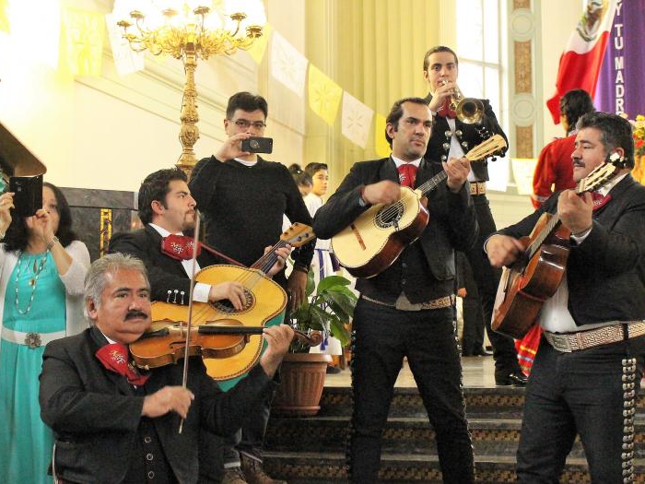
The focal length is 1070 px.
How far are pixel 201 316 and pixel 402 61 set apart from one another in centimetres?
976

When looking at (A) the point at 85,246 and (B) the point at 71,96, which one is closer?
(A) the point at 85,246

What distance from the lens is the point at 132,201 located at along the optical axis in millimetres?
5377

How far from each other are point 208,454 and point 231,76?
6.97 m

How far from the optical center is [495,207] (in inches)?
561

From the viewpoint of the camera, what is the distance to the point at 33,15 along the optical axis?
6867mm

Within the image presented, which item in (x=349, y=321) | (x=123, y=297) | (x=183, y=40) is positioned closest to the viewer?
(x=123, y=297)

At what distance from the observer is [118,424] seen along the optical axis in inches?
122

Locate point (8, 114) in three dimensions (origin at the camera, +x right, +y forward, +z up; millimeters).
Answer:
(-1959, 6693, 794)

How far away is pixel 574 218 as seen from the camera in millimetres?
3335

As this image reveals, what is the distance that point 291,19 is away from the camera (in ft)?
38.1

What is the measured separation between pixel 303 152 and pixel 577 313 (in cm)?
874

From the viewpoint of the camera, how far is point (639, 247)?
3.51 m

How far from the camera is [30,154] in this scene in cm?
470

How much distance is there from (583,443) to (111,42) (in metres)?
4.87

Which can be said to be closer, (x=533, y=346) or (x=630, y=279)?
(x=630, y=279)

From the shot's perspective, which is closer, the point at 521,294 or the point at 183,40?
the point at 521,294

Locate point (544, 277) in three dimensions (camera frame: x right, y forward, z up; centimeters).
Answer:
(73, 351, -12)

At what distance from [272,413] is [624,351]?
100.0 inches

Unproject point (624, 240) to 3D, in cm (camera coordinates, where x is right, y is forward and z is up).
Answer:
(98, 345, 1)

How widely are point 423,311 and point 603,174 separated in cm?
116

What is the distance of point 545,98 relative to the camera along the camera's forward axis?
48.0 feet

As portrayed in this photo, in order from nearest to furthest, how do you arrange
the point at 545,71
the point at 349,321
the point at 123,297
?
the point at 123,297, the point at 349,321, the point at 545,71
